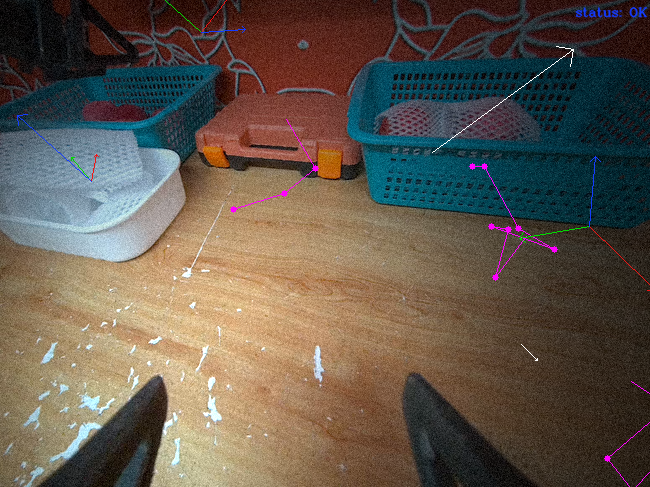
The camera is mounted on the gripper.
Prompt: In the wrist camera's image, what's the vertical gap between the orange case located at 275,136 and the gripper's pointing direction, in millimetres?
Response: up by 10

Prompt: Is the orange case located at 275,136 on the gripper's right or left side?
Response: left

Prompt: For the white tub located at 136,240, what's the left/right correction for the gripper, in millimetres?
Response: left by 180

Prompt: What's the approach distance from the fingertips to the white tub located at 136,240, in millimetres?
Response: 228

